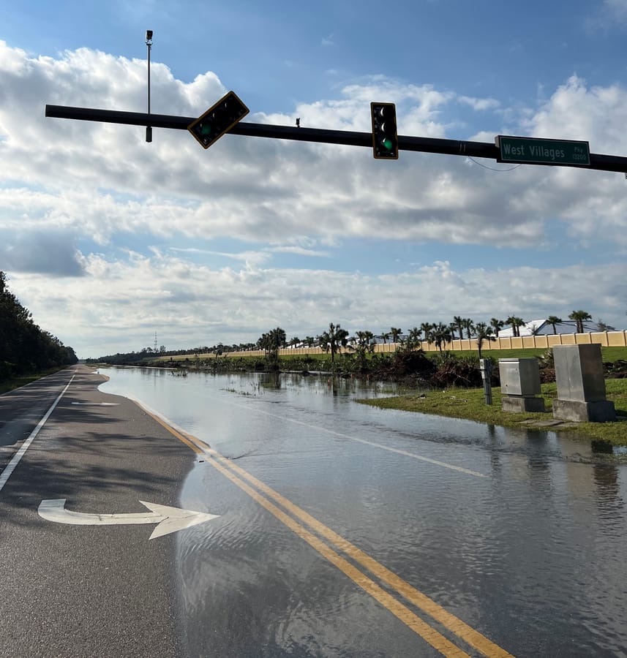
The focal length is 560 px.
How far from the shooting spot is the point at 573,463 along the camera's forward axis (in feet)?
27.8

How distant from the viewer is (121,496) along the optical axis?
23.7 ft

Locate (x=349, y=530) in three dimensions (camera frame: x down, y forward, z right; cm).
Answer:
(197, 550, 35)

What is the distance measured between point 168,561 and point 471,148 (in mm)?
10231

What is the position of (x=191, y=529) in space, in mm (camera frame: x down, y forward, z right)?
(2033, 5711, -1237)

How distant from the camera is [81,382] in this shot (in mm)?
47656

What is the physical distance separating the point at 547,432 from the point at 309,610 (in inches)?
367

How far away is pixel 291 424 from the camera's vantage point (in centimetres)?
1526

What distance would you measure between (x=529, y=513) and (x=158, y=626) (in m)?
4.02

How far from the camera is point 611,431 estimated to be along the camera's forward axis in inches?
429

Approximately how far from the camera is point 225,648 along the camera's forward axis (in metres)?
3.30

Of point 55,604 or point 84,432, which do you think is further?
point 84,432

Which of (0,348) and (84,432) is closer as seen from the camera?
(84,432)

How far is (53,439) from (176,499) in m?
7.29

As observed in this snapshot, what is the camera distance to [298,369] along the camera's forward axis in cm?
7650

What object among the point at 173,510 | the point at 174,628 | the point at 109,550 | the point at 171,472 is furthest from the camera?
the point at 171,472

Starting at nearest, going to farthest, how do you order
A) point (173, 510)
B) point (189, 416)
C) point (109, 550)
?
1. point (109, 550)
2. point (173, 510)
3. point (189, 416)

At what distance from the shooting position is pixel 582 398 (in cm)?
1220

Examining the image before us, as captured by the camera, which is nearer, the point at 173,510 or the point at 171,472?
the point at 173,510

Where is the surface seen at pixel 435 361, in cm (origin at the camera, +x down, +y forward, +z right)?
(256, 4438, 961)

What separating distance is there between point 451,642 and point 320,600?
3.20 feet

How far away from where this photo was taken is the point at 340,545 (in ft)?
16.5

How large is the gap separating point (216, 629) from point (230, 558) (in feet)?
4.18
